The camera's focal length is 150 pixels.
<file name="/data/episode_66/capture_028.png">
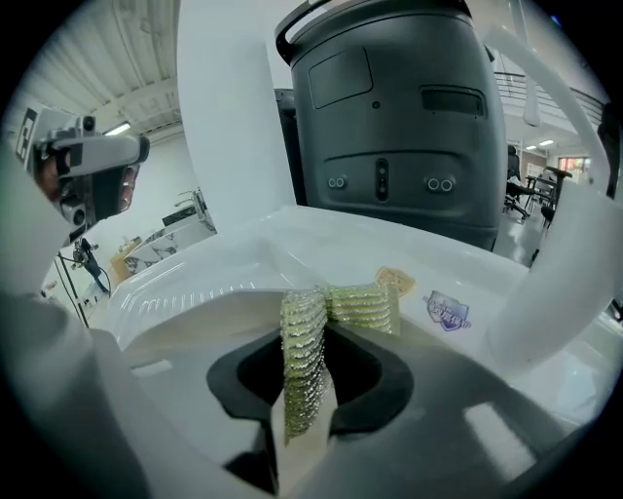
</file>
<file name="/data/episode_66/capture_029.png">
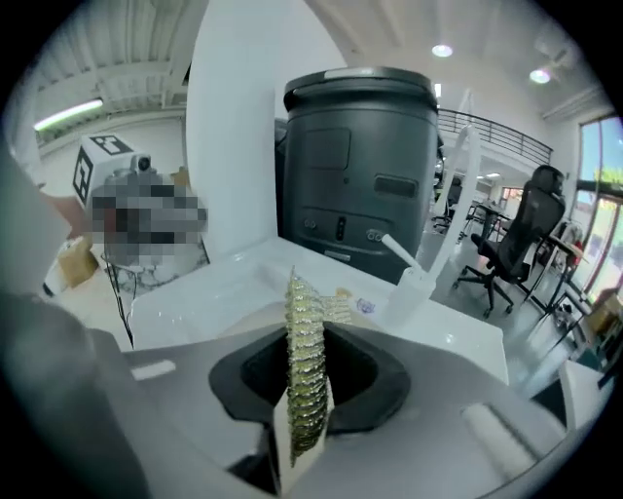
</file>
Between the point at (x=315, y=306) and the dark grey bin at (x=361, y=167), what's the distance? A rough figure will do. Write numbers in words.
forty-one centimetres
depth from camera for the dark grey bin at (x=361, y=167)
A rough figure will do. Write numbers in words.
thirty-seven centimetres
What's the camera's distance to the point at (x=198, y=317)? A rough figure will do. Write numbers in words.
twenty-five centimetres
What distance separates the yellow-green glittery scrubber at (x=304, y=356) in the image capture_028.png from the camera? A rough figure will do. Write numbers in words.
eight centimetres
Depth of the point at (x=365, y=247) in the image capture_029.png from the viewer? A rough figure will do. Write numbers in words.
forty-seven centimetres
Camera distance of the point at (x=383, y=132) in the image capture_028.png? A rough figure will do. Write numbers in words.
twenty-two centimetres
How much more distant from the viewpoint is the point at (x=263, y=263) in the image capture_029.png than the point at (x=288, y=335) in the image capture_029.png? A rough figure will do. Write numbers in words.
thirty-three centimetres
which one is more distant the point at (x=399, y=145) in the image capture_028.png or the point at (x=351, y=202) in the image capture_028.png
the point at (x=351, y=202) in the image capture_028.png
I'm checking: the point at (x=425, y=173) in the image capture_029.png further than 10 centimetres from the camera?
yes
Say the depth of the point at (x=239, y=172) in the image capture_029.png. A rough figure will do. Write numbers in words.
thirty-eight centimetres
